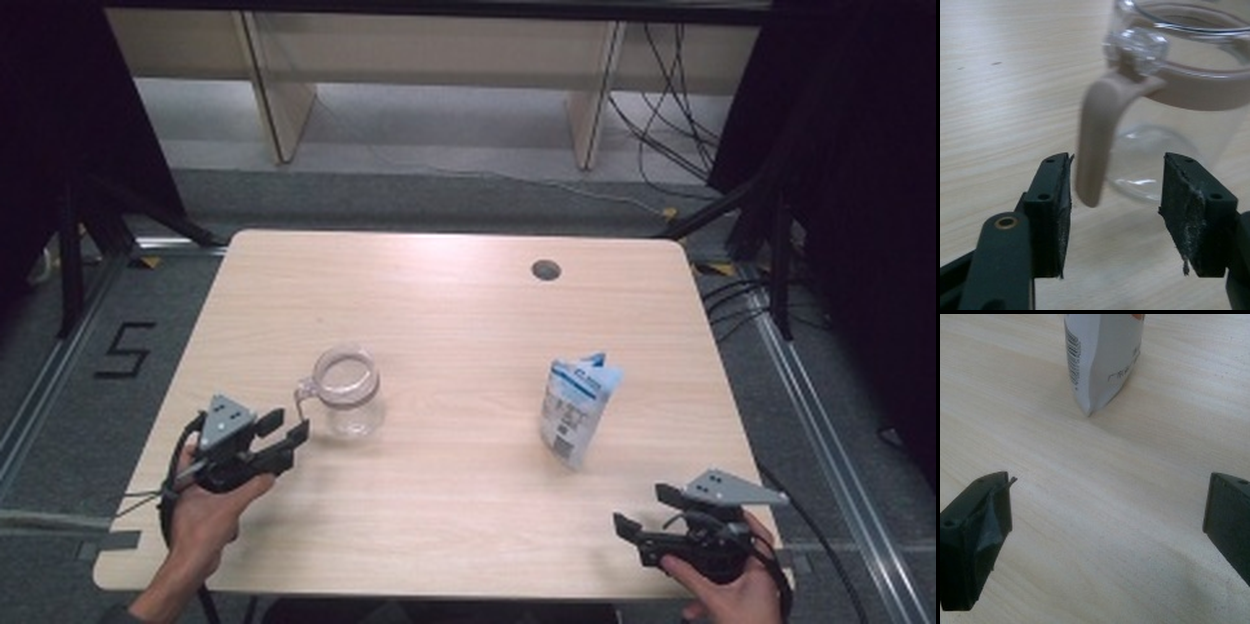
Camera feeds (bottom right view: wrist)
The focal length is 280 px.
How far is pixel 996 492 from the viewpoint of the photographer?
3.24 inches

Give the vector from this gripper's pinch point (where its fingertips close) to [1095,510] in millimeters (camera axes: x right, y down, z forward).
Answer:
(-3, 16, 38)

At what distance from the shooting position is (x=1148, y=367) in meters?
0.210

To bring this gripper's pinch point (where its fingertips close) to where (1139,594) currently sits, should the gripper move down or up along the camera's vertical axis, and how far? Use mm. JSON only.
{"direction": "down", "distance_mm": 50}

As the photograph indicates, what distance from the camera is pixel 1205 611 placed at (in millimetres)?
120

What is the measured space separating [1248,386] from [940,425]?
0.711 ft

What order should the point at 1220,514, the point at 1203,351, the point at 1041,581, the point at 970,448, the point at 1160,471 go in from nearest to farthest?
the point at 1220,514 < the point at 1041,581 < the point at 1160,471 < the point at 970,448 < the point at 1203,351

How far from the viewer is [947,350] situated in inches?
10.27

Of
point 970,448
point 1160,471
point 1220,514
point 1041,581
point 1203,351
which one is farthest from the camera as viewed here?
point 1203,351

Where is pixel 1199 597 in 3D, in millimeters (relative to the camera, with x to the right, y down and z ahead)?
(45, 56, 123)

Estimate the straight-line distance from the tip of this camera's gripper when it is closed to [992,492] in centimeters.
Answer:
4.6

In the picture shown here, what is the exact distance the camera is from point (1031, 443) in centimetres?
18.3

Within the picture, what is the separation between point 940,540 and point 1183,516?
114 millimetres

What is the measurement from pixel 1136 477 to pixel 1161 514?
0.026 m

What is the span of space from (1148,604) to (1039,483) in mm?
85

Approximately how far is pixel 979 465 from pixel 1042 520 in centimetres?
6.1

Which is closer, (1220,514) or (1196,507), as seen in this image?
(1220,514)

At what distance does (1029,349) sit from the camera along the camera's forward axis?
0.243 meters

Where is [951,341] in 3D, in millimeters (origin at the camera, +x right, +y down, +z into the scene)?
(-143, -126, 270)

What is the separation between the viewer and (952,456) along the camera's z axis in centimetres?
18.5

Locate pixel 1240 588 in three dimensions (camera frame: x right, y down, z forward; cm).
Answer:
(6.2, 5.1, 12.3)

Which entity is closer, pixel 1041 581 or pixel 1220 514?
pixel 1220 514

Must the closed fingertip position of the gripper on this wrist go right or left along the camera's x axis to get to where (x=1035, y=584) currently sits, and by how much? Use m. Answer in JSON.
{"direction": "left", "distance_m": 0.032}

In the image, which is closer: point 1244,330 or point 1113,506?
point 1113,506

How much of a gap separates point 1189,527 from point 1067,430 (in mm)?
96

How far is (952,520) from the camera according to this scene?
0.212 feet

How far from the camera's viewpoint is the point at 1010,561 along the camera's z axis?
141 millimetres
